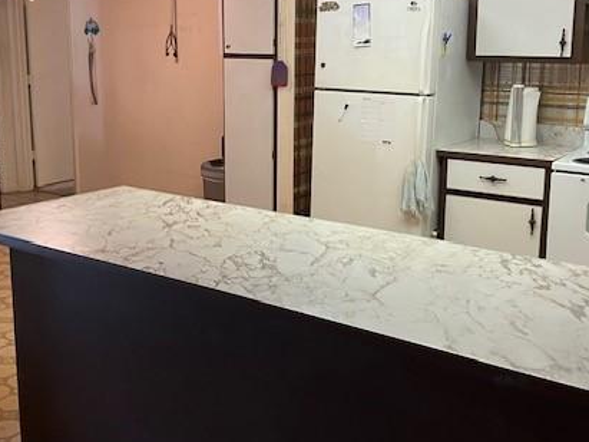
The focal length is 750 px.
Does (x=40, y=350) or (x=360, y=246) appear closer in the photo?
(x=360, y=246)

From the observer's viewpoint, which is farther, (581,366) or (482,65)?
(482,65)

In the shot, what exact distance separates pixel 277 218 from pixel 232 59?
7.93 ft

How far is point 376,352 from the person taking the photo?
1.78m

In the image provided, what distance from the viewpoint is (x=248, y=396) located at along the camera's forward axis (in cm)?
206

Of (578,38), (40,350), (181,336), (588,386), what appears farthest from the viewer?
(578,38)

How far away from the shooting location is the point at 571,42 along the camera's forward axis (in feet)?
12.7

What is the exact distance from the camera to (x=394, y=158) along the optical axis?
4.11 meters

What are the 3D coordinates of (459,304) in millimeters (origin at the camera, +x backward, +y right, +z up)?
(-1726, 372, -189)

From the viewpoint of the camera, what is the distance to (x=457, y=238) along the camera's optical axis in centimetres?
417

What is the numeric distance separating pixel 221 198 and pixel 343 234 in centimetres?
293

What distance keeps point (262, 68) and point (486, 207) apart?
1.58 meters

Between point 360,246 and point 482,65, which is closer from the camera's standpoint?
point 360,246

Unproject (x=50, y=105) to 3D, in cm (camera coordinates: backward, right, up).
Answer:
(-718, -237, 112)

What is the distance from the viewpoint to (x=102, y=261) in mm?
2054

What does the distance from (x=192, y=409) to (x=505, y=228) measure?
2314 millimetres

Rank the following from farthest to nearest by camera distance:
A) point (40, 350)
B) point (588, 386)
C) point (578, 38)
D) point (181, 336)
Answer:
point (578, 38), point (40, 350), point (181, 336), point (588, 386)

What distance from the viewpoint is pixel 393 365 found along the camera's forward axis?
1760 mm

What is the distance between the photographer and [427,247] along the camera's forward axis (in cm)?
219

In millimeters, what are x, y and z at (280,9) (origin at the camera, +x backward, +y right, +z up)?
(-4413, -85, 1257)

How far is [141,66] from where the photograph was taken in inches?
242

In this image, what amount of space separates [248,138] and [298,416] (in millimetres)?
2966

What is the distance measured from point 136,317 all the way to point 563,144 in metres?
2.92
